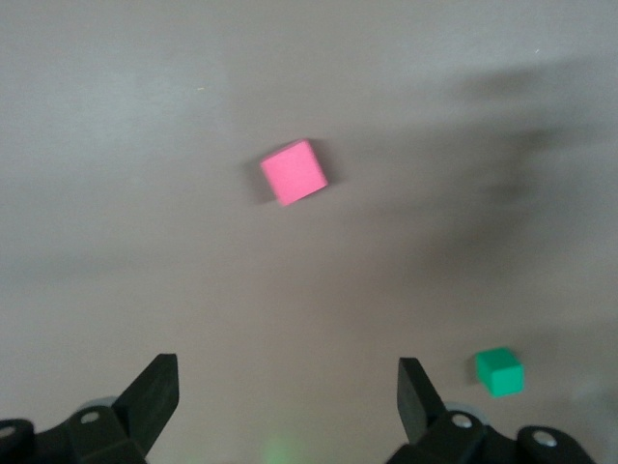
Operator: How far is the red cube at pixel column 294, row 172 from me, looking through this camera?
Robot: Around 446 mm.
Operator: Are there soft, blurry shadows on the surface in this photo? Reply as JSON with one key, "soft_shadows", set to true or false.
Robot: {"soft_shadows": true}
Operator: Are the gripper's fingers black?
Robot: Yes, the gripper's fingers are black.
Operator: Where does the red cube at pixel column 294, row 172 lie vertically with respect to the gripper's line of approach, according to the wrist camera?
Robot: Offset is 113 mm up.
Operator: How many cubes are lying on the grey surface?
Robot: There are two cubes on the surface.
